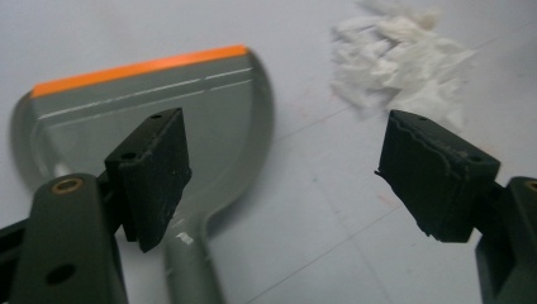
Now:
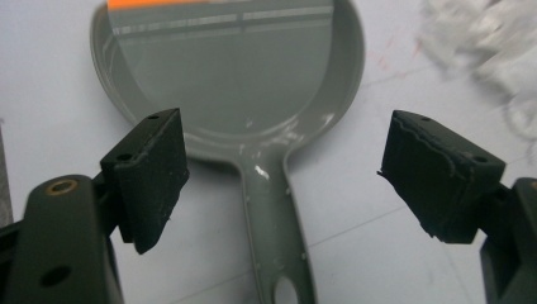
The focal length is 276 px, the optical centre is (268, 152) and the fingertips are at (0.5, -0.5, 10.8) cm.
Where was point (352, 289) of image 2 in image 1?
out of view
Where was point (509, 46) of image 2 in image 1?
[406, 85]
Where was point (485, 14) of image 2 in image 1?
[380, 61]
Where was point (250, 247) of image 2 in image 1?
out of view
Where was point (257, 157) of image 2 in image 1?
[178, 226]
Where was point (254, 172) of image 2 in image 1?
[178, 241]
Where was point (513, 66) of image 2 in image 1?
[413, 102]
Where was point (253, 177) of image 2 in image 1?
[177, 246]
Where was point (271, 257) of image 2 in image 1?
out of view
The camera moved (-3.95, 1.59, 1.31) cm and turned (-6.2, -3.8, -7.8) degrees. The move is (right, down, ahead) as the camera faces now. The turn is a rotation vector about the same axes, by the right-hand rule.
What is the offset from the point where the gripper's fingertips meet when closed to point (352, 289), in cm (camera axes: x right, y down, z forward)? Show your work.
Same point in image 1: out of view, so can't triangulate
Depth ~ 17.0 cm
Right of the camera = (x - centre x) * depth / focal length = (352 - 268) * 17.0 / 276 = 5.2 cm
Down from the camera = (y - centre y) * depth / focal length = (289 - 152) * 17.0 / 276 = 8.4 cm
From the fingertips = (right, down, depth) - fingertips = (5.2, 8.4, 17.0) - (0.5, -0.5, 10.8) = (4.7, 8.9, 6.2) cm
Between the fingers? no
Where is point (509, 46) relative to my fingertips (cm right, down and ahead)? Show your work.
Same point in image 1: (406, 85)
Lens distortion: small
Corrected for the turn = (406, 85) rotated by (6.2, 3.8, 7.8) degrees = (445, 72)
Parallax in x = 445 - 509 = -64 px
Pixels from centre = 445 - 268 = 177 px
Depth = (focal length * move right - pixels from centre * move ahead) / parallax = (276 * (-3.95) - 177 * 1.31) / (-64) = (-1090.2 - 231.87) / (-64) = -1322.07 / (-64) = 20.7 cm
Right of the camera ~ 18.3 cm
Down from the camera ~ -8.0 cm
From the fingertips = (right, down, depth) - fingertips = (18.3, -8.0, 20.7) - (0.5, -0.5, 10.8) = (17.8, -7.5, 9.9) cm
Between the fingers? no
